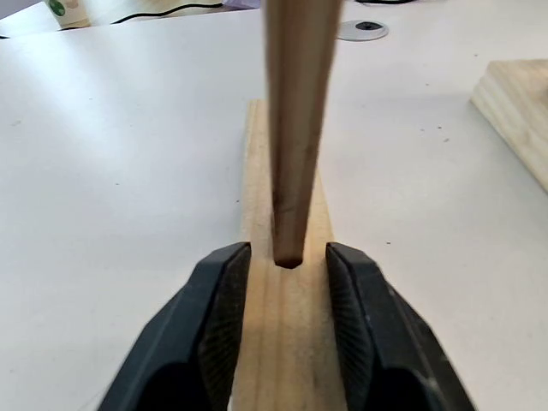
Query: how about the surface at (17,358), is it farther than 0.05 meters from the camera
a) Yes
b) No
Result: a
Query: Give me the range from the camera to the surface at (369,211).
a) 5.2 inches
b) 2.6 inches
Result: a
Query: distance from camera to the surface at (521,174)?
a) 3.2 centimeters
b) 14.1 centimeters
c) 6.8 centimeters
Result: b
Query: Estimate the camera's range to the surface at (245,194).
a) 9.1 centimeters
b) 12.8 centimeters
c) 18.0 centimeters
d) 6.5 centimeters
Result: b
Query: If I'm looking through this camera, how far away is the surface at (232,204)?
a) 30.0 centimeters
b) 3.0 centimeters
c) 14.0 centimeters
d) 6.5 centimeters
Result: c
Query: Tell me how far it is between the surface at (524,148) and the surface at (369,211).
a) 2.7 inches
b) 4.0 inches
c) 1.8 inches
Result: b
